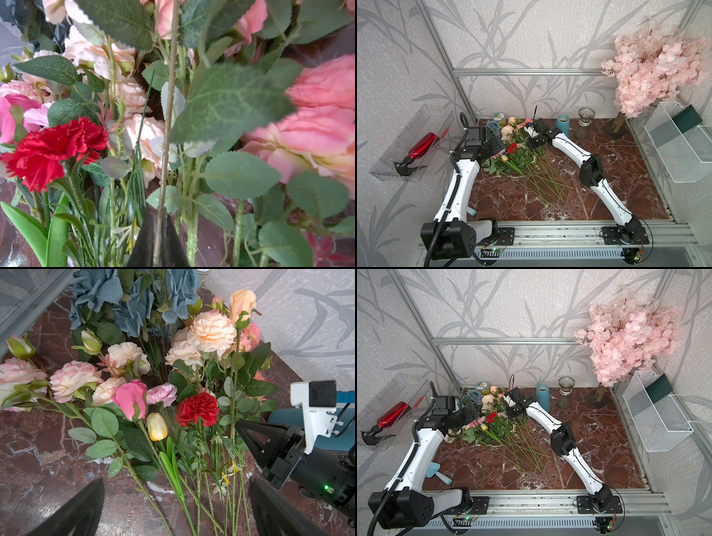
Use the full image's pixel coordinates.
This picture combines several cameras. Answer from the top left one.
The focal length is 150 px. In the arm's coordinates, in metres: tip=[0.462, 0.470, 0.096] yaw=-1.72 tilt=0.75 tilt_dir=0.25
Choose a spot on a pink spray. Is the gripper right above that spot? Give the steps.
Pink spray: at (317, 139)
Where the gripper would land: (156, 220)
Offset right in the image ≈ 0.094 m
Offset up in the image ≈ 0.047 m
Image right, in the arm's axes = (cos(yaw), sin(yaw)) = (cos(-1.72), sin(-1.72)) = (-0.149, -0.989)
Image up, in the arm's axes = (-sin(yaw), cos(yaw)) = (0.989, -0.149)
Move = offset right * image right + offset up * image up = 0.094 * (-0.149, -0.989) + 0.047 * (0.989, -0.149) = (0.032, -0.100) m
Goal = tip + move = (0.462, 0.470) + (0.032, -0.100) = (0.494, 0.370) m
Length of the move = sqrt(0.032^2 + (-0.100)^2) = 0.105 m
Lined up (within 0.02 m)? 0.105 >= 0.02, so no
